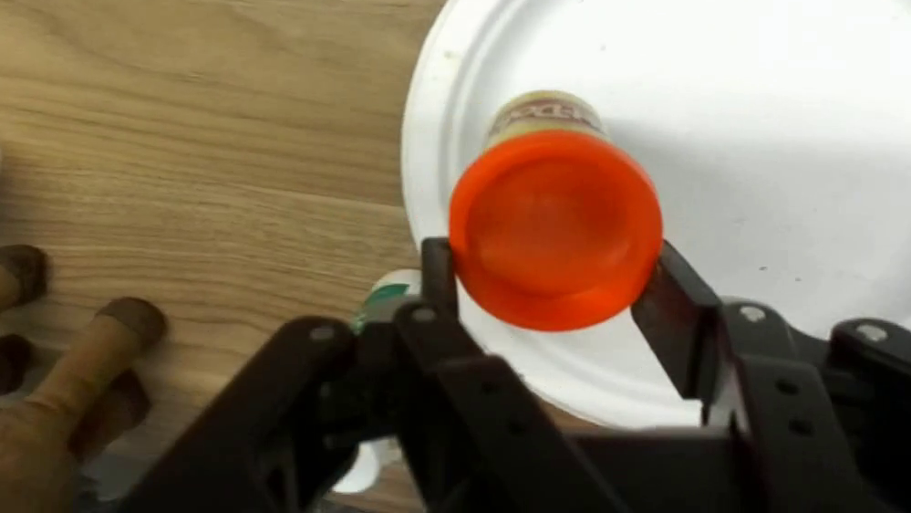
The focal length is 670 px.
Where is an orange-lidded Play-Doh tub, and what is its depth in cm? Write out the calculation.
Location: (554, 224)
Endpoints: (502, 319), (607, 136)
Apparent size = sqrt((607 - 502)^2 + (319 - 136)^2) = 211 px
True size ≈ 5.0 cm
Distance from the camera = focal length * true size / apparent size = 670 * 5.0 / 211 = 15.9 cm
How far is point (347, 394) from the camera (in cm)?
11.3
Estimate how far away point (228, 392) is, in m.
0.102
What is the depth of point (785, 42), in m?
0.226
